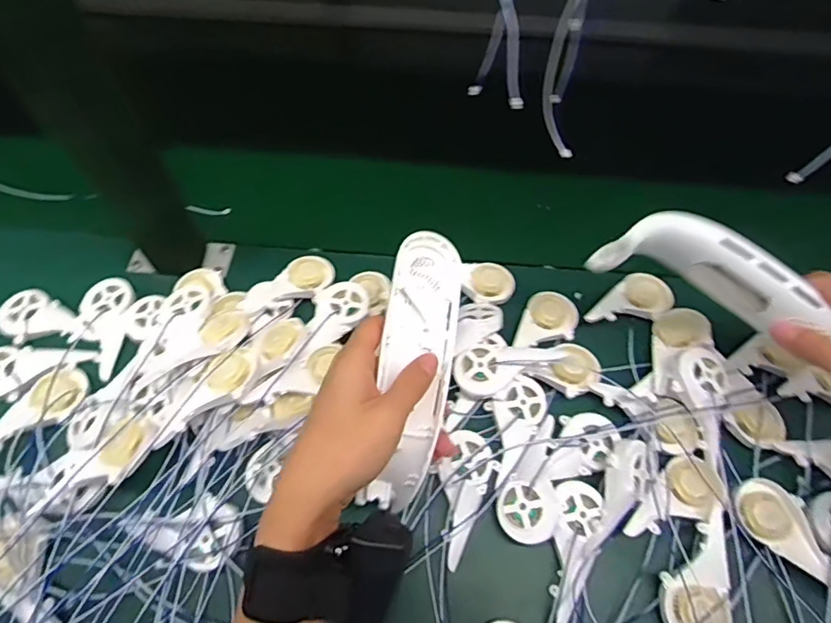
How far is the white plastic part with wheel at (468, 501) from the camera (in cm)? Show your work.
Endpoints: (490, 446), (447, 568)
Real size ≈ 10.0 cm
Apparent size = √((490 - 447)² + (568 - 446)²) = 129 px
Focal length ≈ 500 px
Distance = focal length × real size / apparent size = 500 × 10.0 / 129 = 38.8 cm
